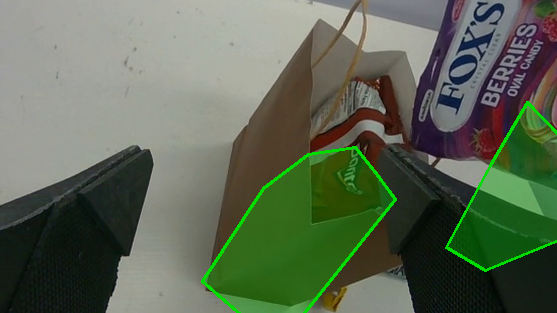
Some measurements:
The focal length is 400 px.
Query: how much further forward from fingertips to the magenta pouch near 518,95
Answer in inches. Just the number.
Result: 3.0
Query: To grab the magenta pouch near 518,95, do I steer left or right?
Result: right
